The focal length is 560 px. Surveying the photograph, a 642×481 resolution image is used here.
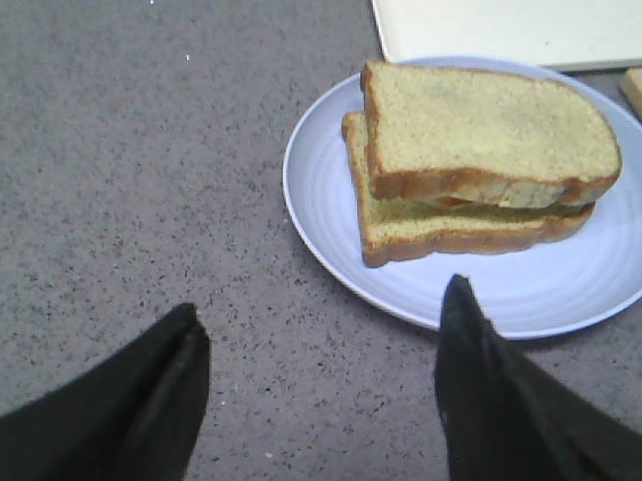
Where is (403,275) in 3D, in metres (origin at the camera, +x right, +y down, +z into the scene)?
(0.046, 0.020, 0.314)

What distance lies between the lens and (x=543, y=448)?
0.247 feet

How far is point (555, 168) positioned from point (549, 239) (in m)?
0.05

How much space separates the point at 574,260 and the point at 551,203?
4.5 cm

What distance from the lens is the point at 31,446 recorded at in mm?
68

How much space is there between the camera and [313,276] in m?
0.32

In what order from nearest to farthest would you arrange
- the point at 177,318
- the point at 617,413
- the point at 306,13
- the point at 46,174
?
the point at 177,318, the point at 617,413, the point at 46,174, the point at 306,13

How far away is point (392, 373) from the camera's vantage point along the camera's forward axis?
28.3 cm

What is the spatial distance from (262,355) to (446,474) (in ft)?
0.34

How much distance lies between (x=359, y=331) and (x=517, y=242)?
0.10 meters

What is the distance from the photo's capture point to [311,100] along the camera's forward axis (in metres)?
0.42

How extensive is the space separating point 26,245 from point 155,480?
0.30m

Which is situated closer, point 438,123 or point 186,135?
point 438,123

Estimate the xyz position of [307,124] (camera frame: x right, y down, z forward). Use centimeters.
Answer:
(-0.9, -7.5, 36.0)

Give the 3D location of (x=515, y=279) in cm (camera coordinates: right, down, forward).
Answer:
(10.9, 2.2, 31.3)

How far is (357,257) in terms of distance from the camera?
32.0cm

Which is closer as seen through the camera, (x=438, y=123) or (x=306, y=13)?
(x=438, y=123)

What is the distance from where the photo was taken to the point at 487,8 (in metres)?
0.48

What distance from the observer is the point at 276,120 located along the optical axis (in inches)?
15.97

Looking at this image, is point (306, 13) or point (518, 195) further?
point (306, 13)

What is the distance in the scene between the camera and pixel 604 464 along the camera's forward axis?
0.07 meters

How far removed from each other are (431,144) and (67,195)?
9.27 inches

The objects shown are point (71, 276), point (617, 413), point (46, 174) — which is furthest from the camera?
point (46, 174)
